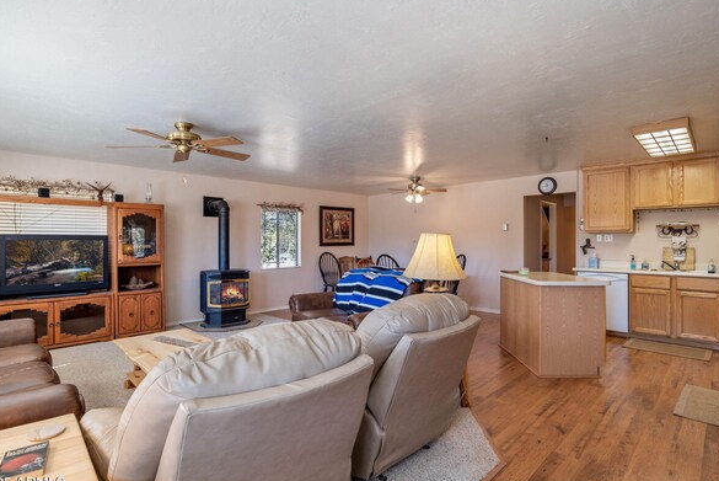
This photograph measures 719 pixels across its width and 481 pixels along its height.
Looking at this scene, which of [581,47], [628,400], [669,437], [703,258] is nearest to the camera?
[581,47]

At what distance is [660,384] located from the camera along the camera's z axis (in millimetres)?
3260

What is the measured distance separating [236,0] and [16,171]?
4589mm

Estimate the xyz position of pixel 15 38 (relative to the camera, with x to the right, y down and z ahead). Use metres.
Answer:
(-1.77, -1.04, 2.03)

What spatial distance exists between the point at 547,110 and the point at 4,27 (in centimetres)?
338

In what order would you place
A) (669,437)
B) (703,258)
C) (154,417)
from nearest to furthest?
(154,417) → (669,437) → (703,258)

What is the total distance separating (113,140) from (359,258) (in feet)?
16.6

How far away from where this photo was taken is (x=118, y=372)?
377 cm

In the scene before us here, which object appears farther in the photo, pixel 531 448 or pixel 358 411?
pixel 531 448

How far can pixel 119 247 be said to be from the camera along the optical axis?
16.4 feet

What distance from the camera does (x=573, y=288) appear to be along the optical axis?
344 cm

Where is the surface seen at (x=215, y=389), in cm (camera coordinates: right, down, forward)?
(-39, 41, 105)

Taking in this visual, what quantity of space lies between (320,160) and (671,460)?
425cm

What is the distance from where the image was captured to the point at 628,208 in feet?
16.0

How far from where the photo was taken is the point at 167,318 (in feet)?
18.9

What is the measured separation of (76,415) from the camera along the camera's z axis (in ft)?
5.77

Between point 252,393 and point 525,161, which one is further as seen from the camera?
point 525,161

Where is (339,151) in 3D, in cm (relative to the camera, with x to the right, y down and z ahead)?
(-22, -102, 442)

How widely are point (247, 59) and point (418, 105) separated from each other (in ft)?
4.22

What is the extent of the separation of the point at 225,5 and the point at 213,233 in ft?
16.2

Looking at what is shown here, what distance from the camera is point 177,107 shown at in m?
3.00

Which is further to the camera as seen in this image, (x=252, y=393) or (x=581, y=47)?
(x=581, y=47)

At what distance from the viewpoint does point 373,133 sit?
3.66 m
